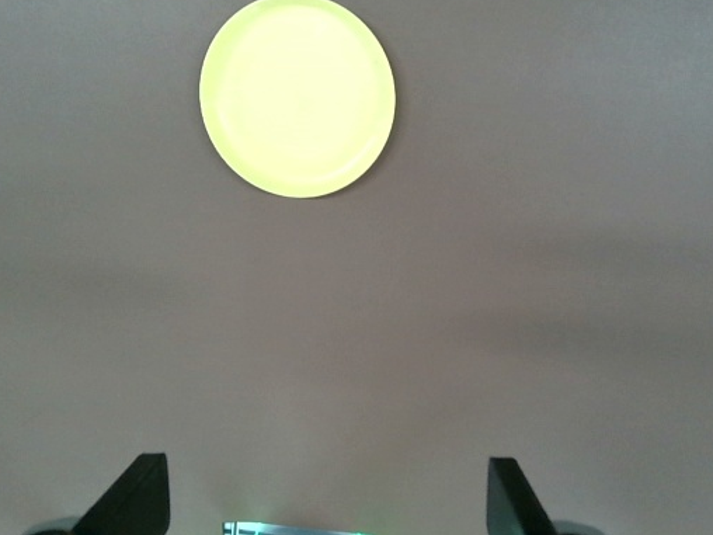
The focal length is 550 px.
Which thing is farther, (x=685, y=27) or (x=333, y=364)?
(x=333, y=364)

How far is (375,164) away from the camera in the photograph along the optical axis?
1.789ft

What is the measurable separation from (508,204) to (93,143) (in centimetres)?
42.5

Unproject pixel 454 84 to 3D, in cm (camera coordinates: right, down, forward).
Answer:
(9.4, -17.5, 51.8)

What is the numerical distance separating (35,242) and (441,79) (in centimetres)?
45.7

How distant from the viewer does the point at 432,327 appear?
23.48 inches

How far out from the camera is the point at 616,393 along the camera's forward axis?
0.61 meters

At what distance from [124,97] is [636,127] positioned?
0.50m

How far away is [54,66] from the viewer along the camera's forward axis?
1.741 feet

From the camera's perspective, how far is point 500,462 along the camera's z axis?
0.14 m

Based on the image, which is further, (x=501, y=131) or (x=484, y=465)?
(x=484, y=465)

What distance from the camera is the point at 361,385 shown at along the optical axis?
62.2 cm

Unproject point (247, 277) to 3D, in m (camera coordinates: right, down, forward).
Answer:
(-0.117, 0.011, 0.588)

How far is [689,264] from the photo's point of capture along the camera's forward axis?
56.0 centimetres

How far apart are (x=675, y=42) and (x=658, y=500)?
0.53 m

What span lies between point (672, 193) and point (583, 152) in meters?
0.10

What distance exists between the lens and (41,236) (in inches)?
23.02

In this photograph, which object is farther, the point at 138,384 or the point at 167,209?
the point at 138,384

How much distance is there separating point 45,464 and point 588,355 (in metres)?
0.67

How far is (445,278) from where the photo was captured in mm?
578

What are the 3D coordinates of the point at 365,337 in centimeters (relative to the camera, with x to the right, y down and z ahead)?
(1.0, 7.8, 60.4)
